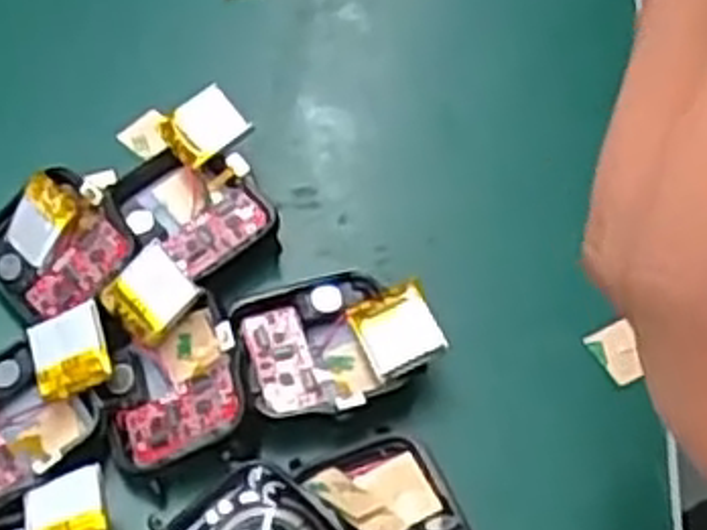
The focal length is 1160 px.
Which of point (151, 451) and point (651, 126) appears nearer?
point (651, 126)

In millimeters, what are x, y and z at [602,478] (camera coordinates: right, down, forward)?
(59, 51, 295)

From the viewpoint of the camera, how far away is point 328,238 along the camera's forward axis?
0.324 meters

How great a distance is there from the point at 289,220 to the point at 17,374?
8.8 cm

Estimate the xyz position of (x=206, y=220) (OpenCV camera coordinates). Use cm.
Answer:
(-4.0, -1.2, 31.7)

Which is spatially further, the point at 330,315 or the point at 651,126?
the point at 330,315

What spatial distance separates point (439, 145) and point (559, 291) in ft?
0.194

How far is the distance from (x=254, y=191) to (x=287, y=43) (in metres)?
0.070

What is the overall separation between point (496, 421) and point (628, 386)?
0.034 metres

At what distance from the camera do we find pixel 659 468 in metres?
0.296

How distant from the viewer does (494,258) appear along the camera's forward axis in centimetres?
32.6

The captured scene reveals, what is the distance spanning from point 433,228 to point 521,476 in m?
0.073

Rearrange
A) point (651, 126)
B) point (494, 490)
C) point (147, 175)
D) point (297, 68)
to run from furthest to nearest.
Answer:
point (297, 68) → point (147, 175) → point (494, 490) → point (651, 126)

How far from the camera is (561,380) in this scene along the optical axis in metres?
0.306

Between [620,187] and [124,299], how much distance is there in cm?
15.4

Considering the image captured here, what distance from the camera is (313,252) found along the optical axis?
32.0cm

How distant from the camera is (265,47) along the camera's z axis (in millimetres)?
365

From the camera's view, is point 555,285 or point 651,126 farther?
point 555,285

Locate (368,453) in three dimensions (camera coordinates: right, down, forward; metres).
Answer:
(0.003, 0.045, 0.284)

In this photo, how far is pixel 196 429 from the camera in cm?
27.9

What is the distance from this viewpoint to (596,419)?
30.2 centimetres

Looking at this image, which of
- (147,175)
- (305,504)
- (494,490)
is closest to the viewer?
(305,504)

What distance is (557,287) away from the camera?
1.048 ft
